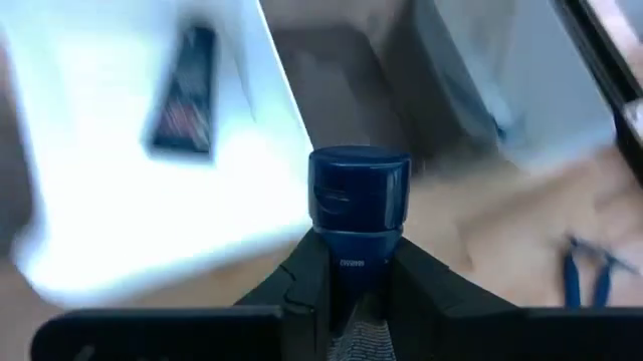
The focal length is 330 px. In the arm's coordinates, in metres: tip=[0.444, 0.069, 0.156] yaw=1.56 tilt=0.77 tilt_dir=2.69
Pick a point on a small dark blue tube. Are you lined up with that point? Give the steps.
Small dark blue tube: pixel (358, 191)
Where the gripper would land if lowered vertically: (354, 239)
Offset right in the image ≈ -0.015 m
Offset up in the image ≈ 0.006 m
Image right, in the arm's axes = (cos(yaw), sin(yaw)) = (cos(1.56), sin(1.56)) = (0.011, 1.000)
Image up, in the arm's axes = (-sin(yaw), cos(yaw)) = (-1.000, 0.011)
Move = offset right · image right + offset up · image up = -0.015 · (0.011, 1.000) + 0.006 · (-1.000, 0.011) = (-0.006, -0.015) m
New position = tip + move = (0.444, 0.069) + (-0.006, -0.015) = (0.438, 0.054) m
Distance to move = √((-0.006)² + (-0.015)²) = 0.016 m
Lined up (within 0.02 m)? 0.016 < 0.02, so yes
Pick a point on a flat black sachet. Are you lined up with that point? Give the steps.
Flat black sachet: pixel (186, 90)
Where the gripper would land if lowered vertically: (354, 239)
Offset right in the image ≈ -0.067 m
Offset up in the image ≈ 0.121 m
Image right, in the arm's axes = (cos(yaw), sin(yaw)) = (cos(1.56), sin(1.56)) = (0.011, 1.000)
Image up, in the arm's axes = (-sin(yaw), cos(yaw)) = (-1.000, 0.011)
Move = offset right · image right + offset up · image up = -0.067 · (0.011, 1.000) + 0.121 · (-1.000, 0.011) = (-0.122, -0.066) m
New position = tip + move = (0.444, 0.069) + (-0.122, -0.066) = (0.322, 0.003) m
Distance to move = √((-0.122)² + (-0.066)²) = 0.139 m
Lined up (within 0.02 m)? 0.139 ≥ 0.02, so no
